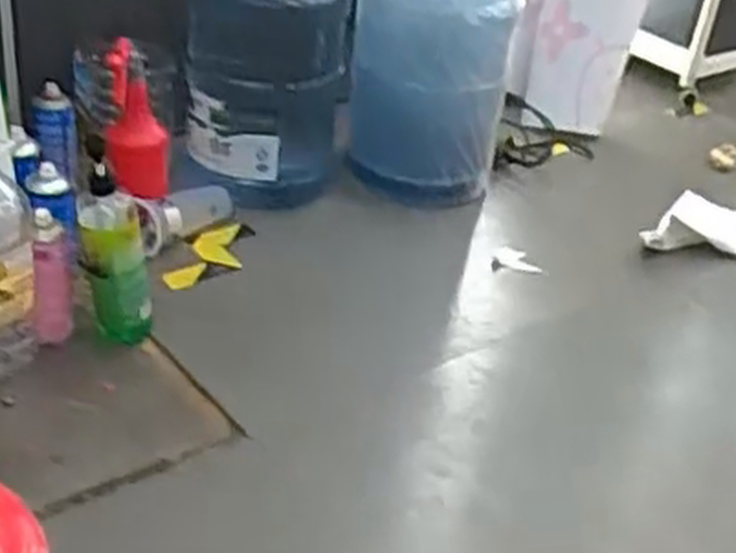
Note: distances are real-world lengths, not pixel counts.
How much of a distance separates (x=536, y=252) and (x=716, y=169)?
1.934 ft

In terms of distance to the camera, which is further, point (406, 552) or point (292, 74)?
point (292, 74)

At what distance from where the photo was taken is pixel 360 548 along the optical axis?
1151mm

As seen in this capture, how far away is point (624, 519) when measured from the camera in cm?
126.8

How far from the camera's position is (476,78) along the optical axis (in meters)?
1.734

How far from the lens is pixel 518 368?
141.4 cm

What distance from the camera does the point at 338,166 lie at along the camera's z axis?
178.3 cm

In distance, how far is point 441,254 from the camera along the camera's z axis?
1.710 metres

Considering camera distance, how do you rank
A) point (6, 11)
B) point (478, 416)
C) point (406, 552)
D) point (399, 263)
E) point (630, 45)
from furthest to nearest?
point (630, 45) → point (399, 263) → point (6, 11) → point (478, 416) → point (406, 552)

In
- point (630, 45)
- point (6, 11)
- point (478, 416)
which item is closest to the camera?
point (478, 416)

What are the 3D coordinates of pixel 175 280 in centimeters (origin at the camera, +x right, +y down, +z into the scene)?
(-27.9, 0.6, 153.3)

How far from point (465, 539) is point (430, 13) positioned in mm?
892

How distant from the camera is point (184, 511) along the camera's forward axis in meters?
1.178

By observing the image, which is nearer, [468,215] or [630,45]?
[468,215]

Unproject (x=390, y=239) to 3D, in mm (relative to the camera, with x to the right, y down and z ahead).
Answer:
(36, -59, 1743)

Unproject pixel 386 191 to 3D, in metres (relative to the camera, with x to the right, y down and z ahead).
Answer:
(0.031, -0.141, 1.793)

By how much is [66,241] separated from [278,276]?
344 millimetres

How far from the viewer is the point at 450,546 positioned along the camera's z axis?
3.744 feet

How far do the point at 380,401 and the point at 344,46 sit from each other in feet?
1.961

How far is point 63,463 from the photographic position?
3.910 feet

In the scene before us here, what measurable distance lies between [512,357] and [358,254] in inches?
14.24

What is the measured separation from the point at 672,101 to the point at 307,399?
124.7 cm
